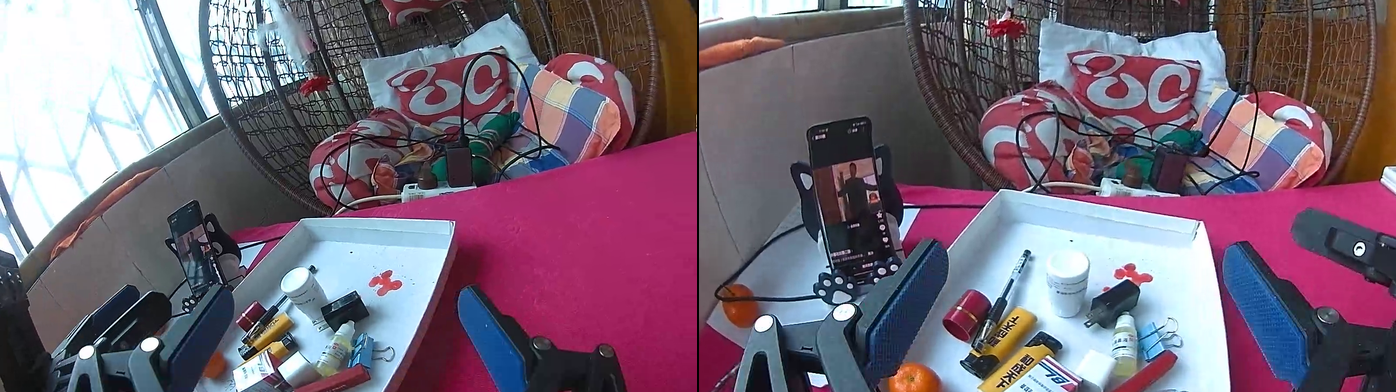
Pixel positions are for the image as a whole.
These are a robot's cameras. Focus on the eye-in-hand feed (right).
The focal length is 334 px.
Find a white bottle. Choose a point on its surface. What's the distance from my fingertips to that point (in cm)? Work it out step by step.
Where the fingertips would meet: pixel (1084, 241), depth ≈ 13.1 cm
White bottle: pixel (1068, 282), depth ≈ 25.3 cm
Ahead = object depth - fingertip depth = 25.3 - 13.1 = 12.2 cm
Right of the fingertips ≈ -1.3 cm
Down from the fingertips ≈ 6.8 cm
Distance = √(ahead² + right² + down²) = √(12.2² + (-1.3)² + 6.8²) = 14.0 cm
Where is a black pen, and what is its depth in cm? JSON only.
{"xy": [1003, 299], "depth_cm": 27.0}
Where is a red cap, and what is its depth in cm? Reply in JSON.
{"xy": [966, 314], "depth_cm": 23.6}
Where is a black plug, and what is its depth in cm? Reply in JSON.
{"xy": [1114, 301], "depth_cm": 26.3}
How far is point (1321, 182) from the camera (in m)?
0.534
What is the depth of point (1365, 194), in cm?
48.3
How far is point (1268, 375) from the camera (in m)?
0.210
